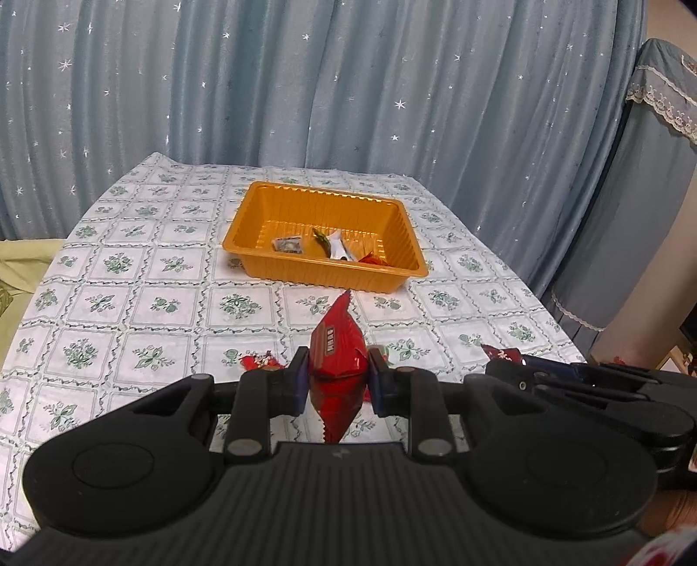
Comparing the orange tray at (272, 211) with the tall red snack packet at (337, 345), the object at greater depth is the orange tray.
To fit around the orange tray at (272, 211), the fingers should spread 27.3 cm.
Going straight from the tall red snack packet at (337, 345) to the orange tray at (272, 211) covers 46.8 cm.
